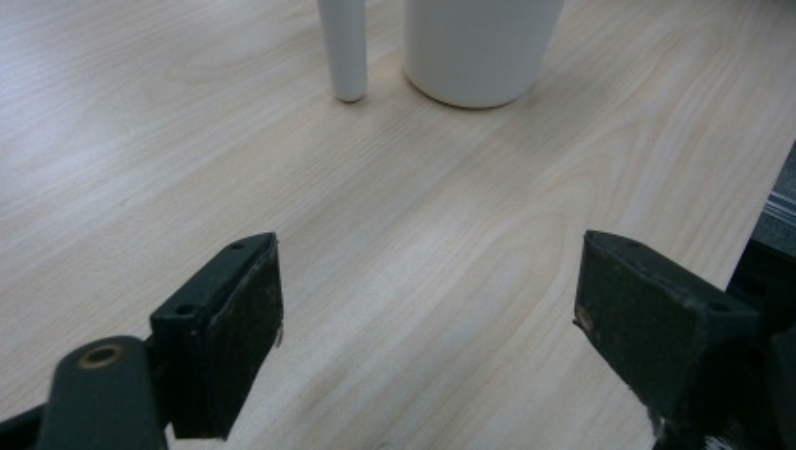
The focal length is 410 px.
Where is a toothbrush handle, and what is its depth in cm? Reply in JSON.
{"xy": [340, 21], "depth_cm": 16.7}
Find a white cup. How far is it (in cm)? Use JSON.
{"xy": [475, 42], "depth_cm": 17.4}
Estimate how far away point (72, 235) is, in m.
0.153
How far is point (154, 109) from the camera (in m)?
0.196
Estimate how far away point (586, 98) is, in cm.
21.4
